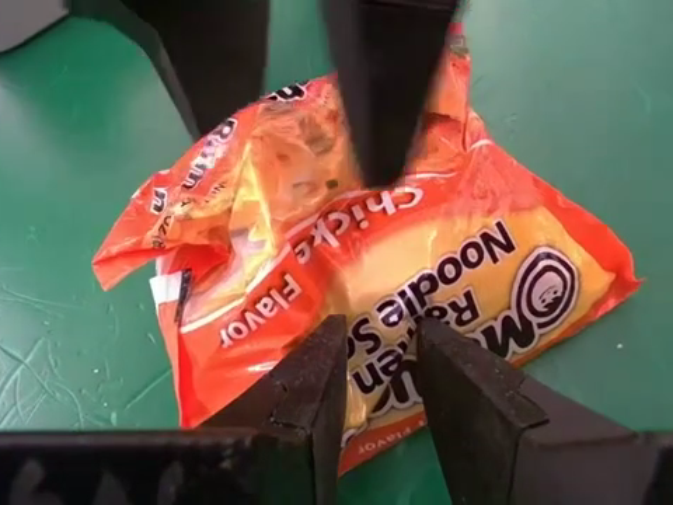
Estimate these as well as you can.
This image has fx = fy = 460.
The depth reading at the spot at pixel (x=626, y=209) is 0.141 m.
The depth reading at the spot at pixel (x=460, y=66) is 0.121 m.
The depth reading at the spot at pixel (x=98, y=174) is 0.188 m.
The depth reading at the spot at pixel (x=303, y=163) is 0.110 m.
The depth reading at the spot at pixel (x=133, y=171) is 0.185 m.
